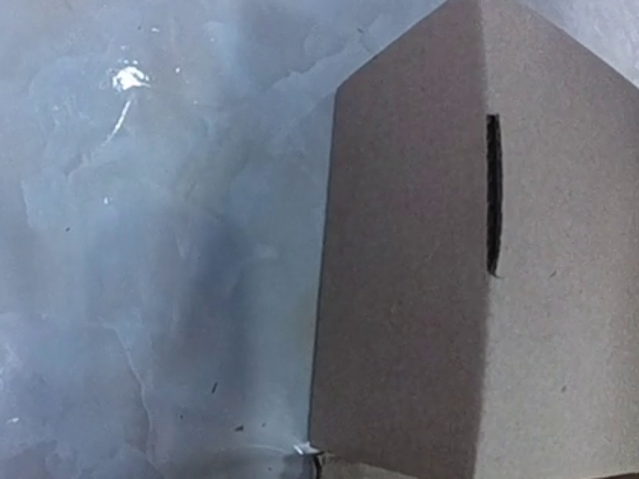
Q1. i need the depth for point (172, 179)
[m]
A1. 0.127

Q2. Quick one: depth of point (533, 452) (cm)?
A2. 8.2

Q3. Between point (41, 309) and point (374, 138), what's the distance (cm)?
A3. 8.7

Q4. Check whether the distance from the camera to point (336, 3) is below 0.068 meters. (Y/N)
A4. N

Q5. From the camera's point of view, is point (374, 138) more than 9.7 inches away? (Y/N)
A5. N

